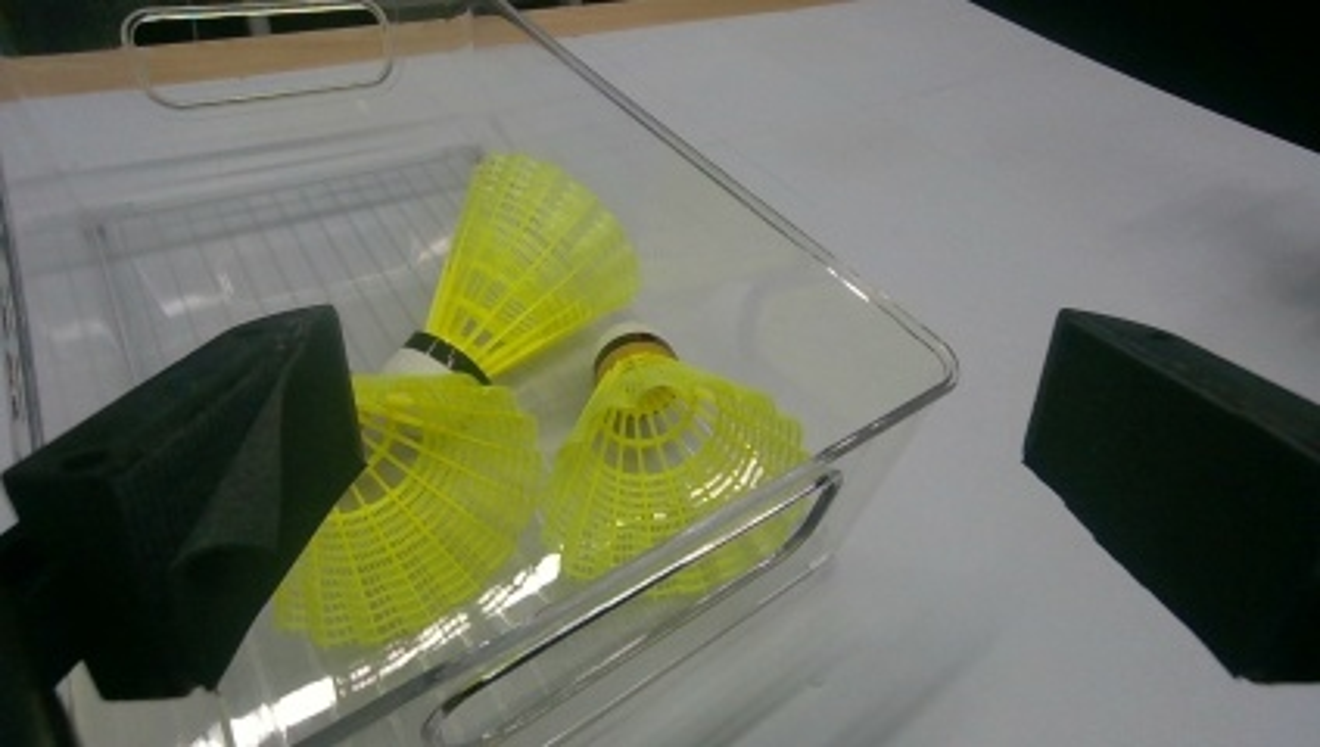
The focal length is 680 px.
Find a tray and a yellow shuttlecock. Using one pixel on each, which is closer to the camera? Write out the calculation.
Tray: at (241, 166), depth ≈ 28.4 cm
Yellow shuttlecock: at (415, 540), depth ≈ 17.1 cm
Comparison: 17.1 < 28.4
Closer to the camera: yellow shuttlecock
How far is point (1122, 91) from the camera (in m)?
0.526
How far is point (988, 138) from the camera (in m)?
0.424
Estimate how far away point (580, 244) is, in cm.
20.1
